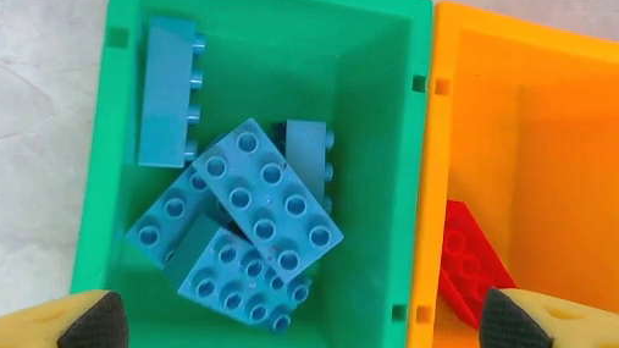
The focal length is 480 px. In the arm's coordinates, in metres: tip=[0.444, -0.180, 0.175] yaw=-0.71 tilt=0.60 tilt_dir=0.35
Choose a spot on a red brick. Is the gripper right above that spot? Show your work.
Red brick: at (471, 261)
Going straight down, the gripper lands at: (216, 236)
Offset right in the picture ≈ 0.139 m
Offset up in the picture ≈ -0.024 m
Picture right, in the arm's axes = (cos(yaw), sin(yaw)) = (cos(-0.71), sin(-0.71)) = (0.758, -0.652)
Picture up, in the arm's axes = (-sin(yaw), cos(yaw)) = (0.652, 0.758)
Move = offset right * picture right + offset up * picture up = 0.139 * (0.758, -0.652) + (-0.024) * (0.652, 0.758) = (0.090, -0.109) m
New position = tip + move = (0.444, -0.180) + (0.090, -0.109) = (0.534, -0.289) m
Distance to move = sqrt(0.090^2 + (-0.109)^2) = 0.141 m
Lined up (within 0.02 m)? 0.141 >= 0.02, so no
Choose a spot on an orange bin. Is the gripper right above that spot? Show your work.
Orange bin: at (551, 66)
Going straight down, the gripper lands at: (216, 236)
Offset right in the picture ≈ 0.165 m
Offset up in the picture ≈ 0.077 m
Picture right, in the arm's axes = (cos(yaw), sin(yaw)) = (cos(-0.71), sin(-0.71)) = (0.758, -0.652)
Picture up, in the arm's axes = (-sin(yaw), cos(yaw)) = (0.652, 0.758)
Move = offset right * picture right + offset up * picture up = 0.165 * (0.758, -0.652) + 0.077 * (0.652, 0.758) = (0.175, -0.049) m
New position = tip + move = (0.444, -0.180) + (0.175, -0.049) = (0.619, -0.229) m
Distance to move = sqrt(0.175^2 + (-0.049)^2) = 0.182 m
Lined up (within 0.02 m)? 0.182 >= 0.02, so no
